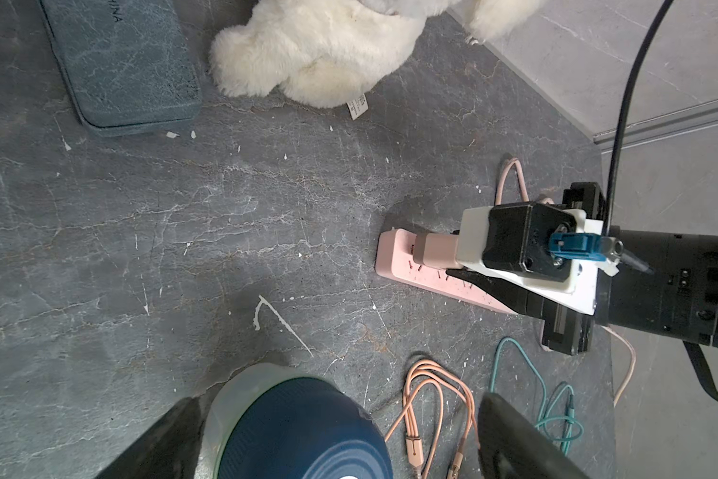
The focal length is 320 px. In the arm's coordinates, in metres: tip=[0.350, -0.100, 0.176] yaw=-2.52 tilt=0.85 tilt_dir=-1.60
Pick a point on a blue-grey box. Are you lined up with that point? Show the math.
Blue-grey box: pixel (119, 46)
Spot straight below the gripper: (210, 346)
Error right in the image ~ -0.069 m
Error up in the image ~ 0.165 m
Image right, in the arm's axes = (cos(yaw), sin(yaw)) = (cos(-2.52), sin(-2.52)) = (-0.813, -0.582)
Image up, in the arm's axes = (-sin(yaw), cos(yaw)) = (0.582, -0.813)
Move = error right * image right + error up * image up = -0.069 * (-0.813, -0.582) + 0.165 * (0.582, -0.813) = (0.152, -0.094) m
New position = tip + move = (0.350, -0.100) + (0.152, -0.094) = (0.502, -0.194) m
Distance to move = sqrt(0.152**2 + (-0.094)**2) = 0.179 m
Lined up (within 0.02 m)? 0.179 >= 0.02, so no
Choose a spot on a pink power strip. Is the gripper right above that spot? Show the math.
Pink power strip: pixel (395, 265)
Spot straight below the gripper: (210, 346)
Error right in the image ~ 0.154 m
Error up in the image ~ 0.058 m
Image right, in the arm's axes = (cos(yaw), sin(yaw)) = (cos(-2.52), sin(-2.52)) = (-0.813, -0.582)
Image up, in the arm's axes = (-sin(yaw), cos(yaw)) = (0.582, -0.813)
Move = error right * image right + error up * image up = 0.154 * (-0.813, -0.582) + 0.058 * (0.582, -0.813) = (-0.091, -0.137) m
New position = tip + move = (0.350, -0.100) + (-0.091, -0.137) = (0.259, -0.237) m
Distance to move = sqrt((-0.091)**2 + (-0.137)**2) = 0.164 m
Lined up (within 0.02 m)? 0.164 >= 0.02, so no
